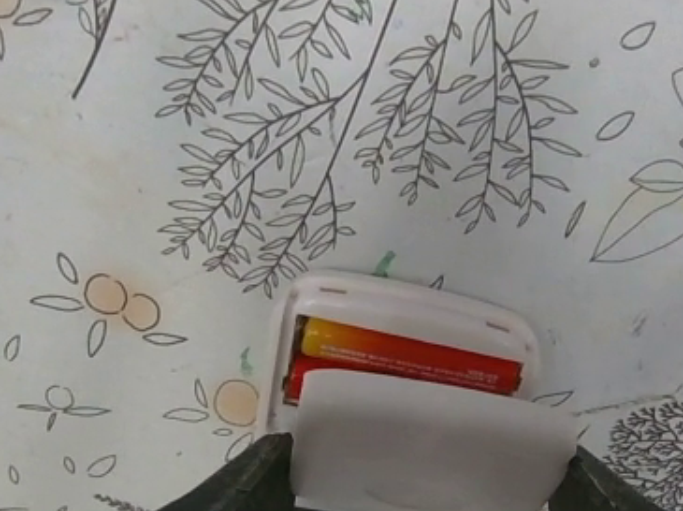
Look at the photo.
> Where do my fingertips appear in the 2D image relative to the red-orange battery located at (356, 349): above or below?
Below.
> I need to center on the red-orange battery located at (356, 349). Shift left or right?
Left.
